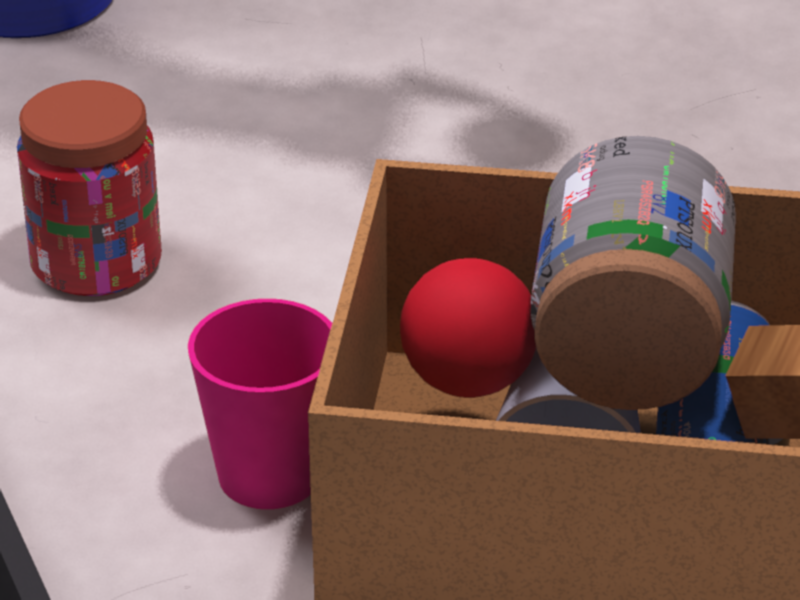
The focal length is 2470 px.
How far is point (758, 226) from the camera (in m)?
1.212
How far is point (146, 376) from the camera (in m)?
1.280
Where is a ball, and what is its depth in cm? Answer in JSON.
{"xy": [468, 328], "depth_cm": 114.7}
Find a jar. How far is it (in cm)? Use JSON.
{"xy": [634, 273], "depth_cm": 107.4}
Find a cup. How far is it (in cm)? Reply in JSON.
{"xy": [259, 419], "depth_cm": 115.3}
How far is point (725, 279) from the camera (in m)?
1.104
